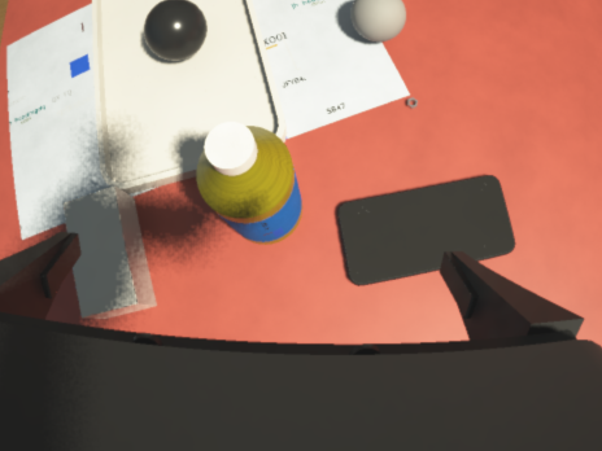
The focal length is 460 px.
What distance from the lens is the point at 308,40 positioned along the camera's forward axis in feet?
1.480

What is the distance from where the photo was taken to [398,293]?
39.5cm

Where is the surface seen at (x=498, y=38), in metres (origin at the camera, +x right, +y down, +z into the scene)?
(0.221, -0.199, 0.439)

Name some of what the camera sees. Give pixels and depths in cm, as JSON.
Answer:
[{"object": "ball", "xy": [378, 14], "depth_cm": 39.6}, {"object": "phone", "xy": [423, 228], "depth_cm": 39.7}, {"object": "block", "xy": [109, 254], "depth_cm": 37.1}, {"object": "tray", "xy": [187, 93], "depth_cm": 44.4}, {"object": "bottle", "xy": [251, 182], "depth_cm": 28.4}]

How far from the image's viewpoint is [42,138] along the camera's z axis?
450 mm

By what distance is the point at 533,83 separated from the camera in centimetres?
42.6

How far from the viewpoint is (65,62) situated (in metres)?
0.469

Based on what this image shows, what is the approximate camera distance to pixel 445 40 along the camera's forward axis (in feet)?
1.451

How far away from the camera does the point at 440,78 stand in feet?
1.423

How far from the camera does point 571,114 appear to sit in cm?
41.7
